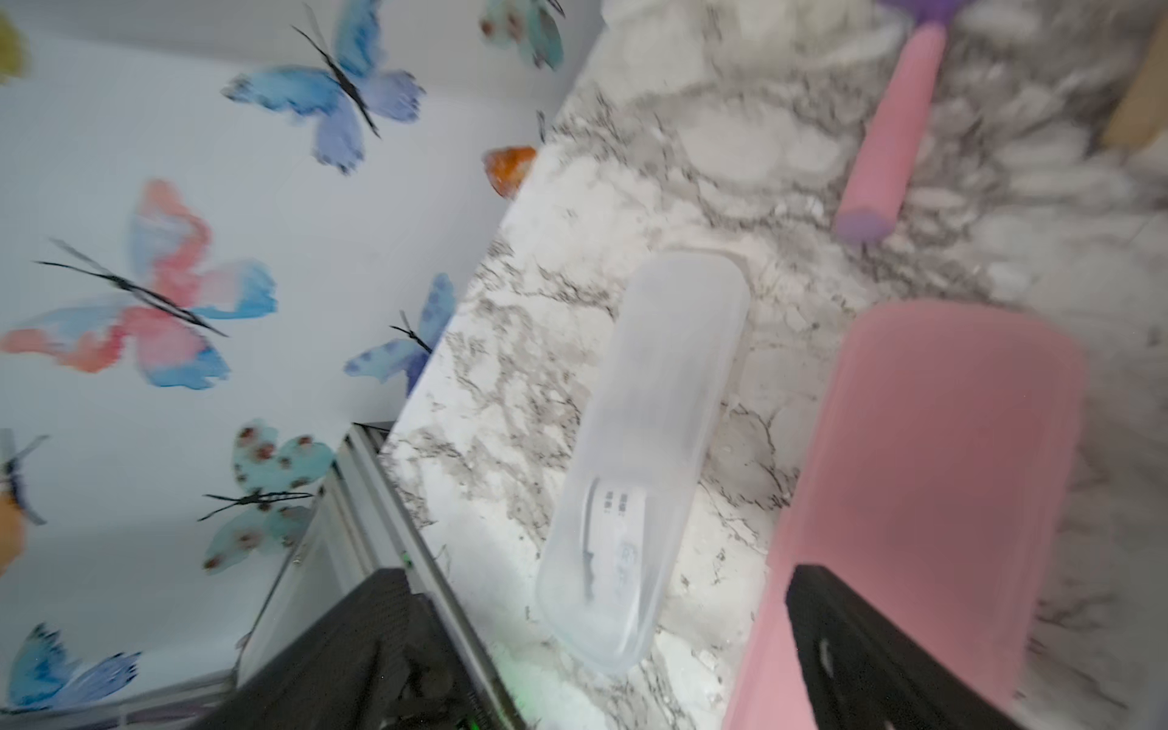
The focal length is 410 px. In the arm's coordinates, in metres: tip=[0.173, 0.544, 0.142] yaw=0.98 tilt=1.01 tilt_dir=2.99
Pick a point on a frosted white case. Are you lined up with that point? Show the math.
Frosted white case: pixel (646, 442)
Spot straight below the gripper: (743, 576)
Offset right in the picture ≈ -0.046 m
Offset up in the picture ≈ 0.065 m
Picture right, in the arm's axes = (cos(yaw), sin(yaw)) = (cos(0.98), sin(0.98)) = (0.557, 0.830)
Picture up, in the arm's axes = (-sin(yaw), cos(yaw)) = (-0.830, 0.557)
Move = offset right · picture right + offset up · picture up = -0.046 · (0.557, 0.830) + 0.065 · (-0.830, 0.557) = (-0.080, -0.002) m
Goal = tip + move = (0.173, 0.544) + (-0.080, -0.002) = (0.093, 0.542) m
Length of the move = √((-0.080)² + (-0.002)²) = 0.080 m
Lined up (within 0.02 m)? 0.080 ≥ 0.02, so no
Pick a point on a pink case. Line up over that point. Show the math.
Pink case: pixel (935, 472)
Spot straight below the gripper: (743, 576)
Offset right in the picture ≈ 0.082 m
Offset up in the picture ≈ 0.037 m
Picture right, in the arm's axes = (cos(yaw), sin(yaw)) = (cos(0.98), sin(0.98)) = (0.557, 0.830)
Picture up, in the arm's axes = (-sin(yaw), cos(yaw)) = (-0.830, 0.557)
Move = offset right · picture right + offset up · picture up = 0.082 · (0.557, 0.830) + 0.037 · (-0.830, 0.557) = (0.015, 0.089) m
Goal = tip + move = (0.173, 0.544) + (0.015, 0.089) = (0.188, 0.633) m
Length of the move = √(0.015² + 0.089²) = 0.090 m
Already lined up (within 0.02 m)? 0.090 ≥ 0.02, so no
